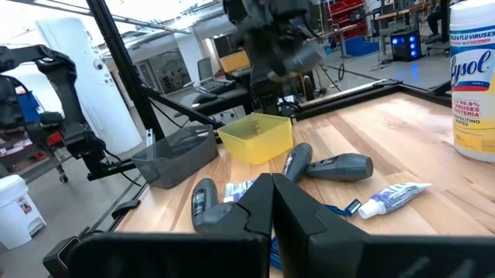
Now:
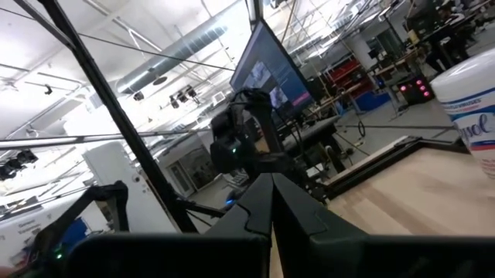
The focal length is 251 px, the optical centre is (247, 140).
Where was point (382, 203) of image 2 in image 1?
[345, 131]
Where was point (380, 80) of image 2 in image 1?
[376, 28]
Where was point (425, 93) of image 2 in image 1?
[412, 53]
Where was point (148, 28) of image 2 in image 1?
out of view
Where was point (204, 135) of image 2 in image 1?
[181, 38]
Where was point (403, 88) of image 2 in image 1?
[395, 41]
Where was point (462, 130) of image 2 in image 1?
[458, 66]
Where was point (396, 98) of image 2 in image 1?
[384, 50]
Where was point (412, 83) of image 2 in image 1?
[406, 37]
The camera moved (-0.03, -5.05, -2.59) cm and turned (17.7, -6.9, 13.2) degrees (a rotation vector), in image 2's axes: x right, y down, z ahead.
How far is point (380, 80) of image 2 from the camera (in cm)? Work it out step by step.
Match in image 1: (376, 28)
Lens distortion: small
Corrected for the turn = (376, 28) rotated by (-17.7, 6.9, -13.2) degrees = (381, 80)
Shift in x = 381 - 380 = 1 px, too small to triangulate
Depth by eye ≈ 549.6 cm
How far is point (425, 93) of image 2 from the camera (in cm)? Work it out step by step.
Match in image 1: (412, 53)
Lens distortion: small
Corrected for the turn = (412, 53) rotated by (-17.7, 6.9, -13.2) degrees = (427, 91)
Shift in x = 427 - 425 = 2 px, too small to triangulate
Depth by eye ≈ 481.3 cm
